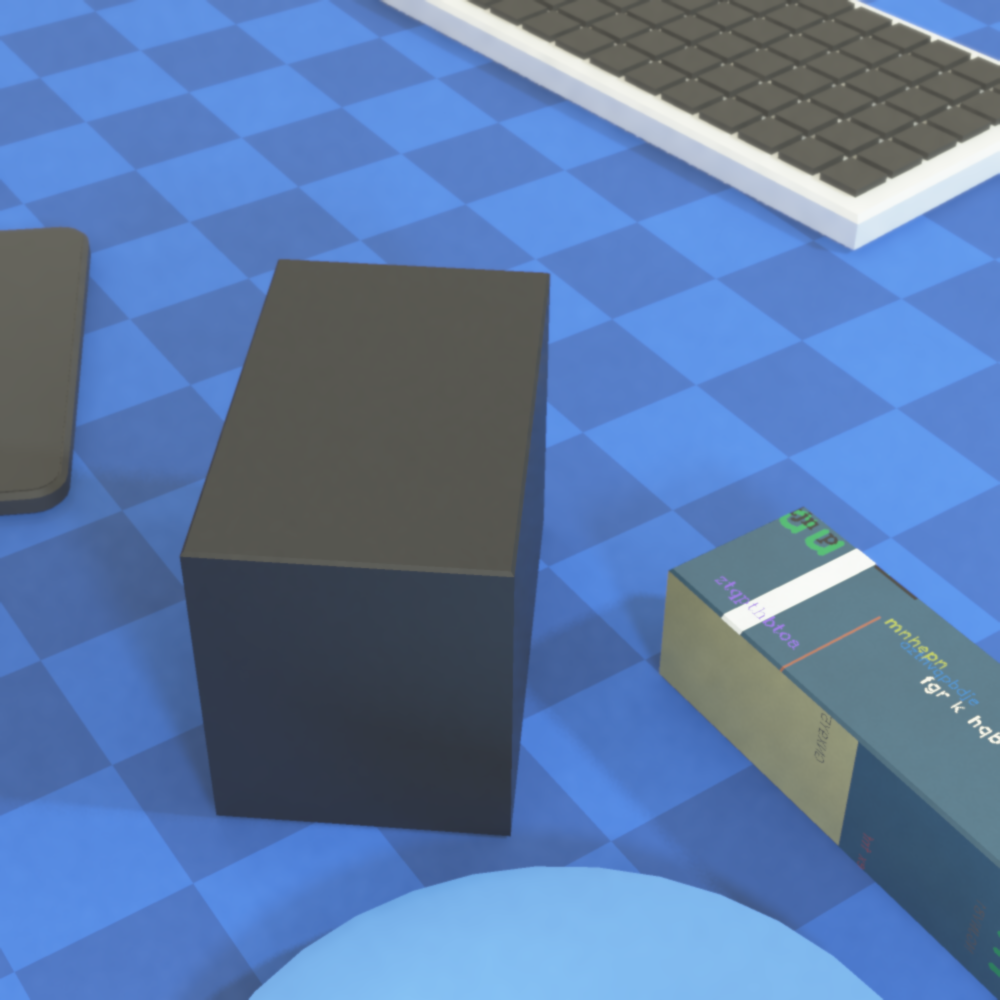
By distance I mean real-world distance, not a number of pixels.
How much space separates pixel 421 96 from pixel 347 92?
0.03 metres

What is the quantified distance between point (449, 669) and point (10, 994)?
116 mm

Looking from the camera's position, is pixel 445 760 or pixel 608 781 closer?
pixel 445 760

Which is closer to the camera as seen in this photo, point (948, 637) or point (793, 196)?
point (948, 637)

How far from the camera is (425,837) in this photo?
422 millimetres

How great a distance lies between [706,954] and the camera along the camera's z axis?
38.2 centimetres

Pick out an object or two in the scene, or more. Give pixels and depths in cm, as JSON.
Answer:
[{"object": "box", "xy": [374, 548], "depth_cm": 37.5}]

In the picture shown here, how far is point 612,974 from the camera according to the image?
15.02 inches

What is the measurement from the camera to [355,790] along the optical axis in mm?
416

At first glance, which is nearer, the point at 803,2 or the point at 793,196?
the point at 793,196

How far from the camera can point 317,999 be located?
1.220ft

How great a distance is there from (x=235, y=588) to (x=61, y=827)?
8.6cm

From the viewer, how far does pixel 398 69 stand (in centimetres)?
71.6

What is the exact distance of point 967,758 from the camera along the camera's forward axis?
0.39 metres

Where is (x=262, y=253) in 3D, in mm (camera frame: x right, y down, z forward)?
(-79, -82, 613)

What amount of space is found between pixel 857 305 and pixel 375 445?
242 mm

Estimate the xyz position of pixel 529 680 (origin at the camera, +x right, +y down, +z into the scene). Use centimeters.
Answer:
(0.7, 4.5, 46.1)

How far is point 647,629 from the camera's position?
475 mm
